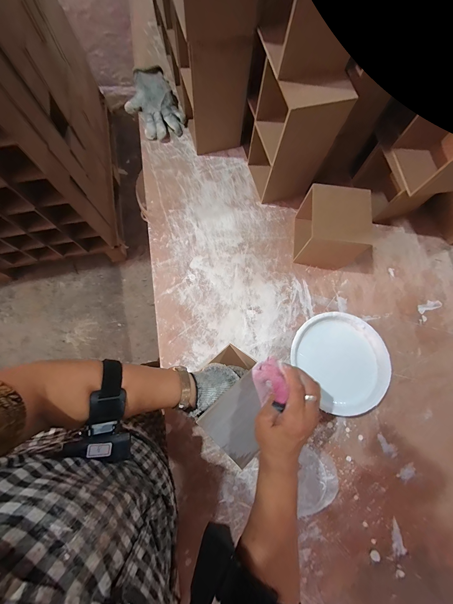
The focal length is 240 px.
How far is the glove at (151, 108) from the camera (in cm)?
59.1
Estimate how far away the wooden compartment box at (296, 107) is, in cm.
47.6
